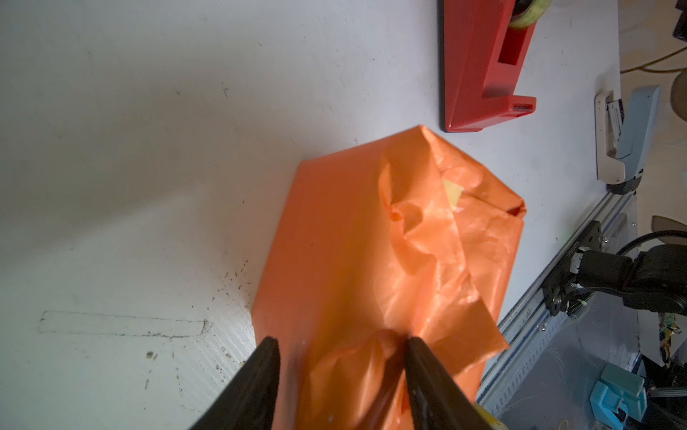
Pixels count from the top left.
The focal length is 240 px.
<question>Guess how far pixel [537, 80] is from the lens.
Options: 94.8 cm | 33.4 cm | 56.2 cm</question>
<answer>33.4 cm</answer>
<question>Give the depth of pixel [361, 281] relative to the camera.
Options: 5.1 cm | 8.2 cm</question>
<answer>8.2 cm</answer>
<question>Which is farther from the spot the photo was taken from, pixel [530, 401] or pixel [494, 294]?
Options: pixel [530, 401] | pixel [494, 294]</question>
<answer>pixel [530, 401]</answer>
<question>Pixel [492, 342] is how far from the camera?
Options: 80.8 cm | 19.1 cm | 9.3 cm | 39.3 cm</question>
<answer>9.3 cm</answer>
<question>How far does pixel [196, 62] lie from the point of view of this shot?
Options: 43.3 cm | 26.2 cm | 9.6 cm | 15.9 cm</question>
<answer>15.9 cm</answer>
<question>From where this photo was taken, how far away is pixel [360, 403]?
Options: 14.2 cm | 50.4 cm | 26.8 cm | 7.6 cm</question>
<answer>7.6 cm</answer>
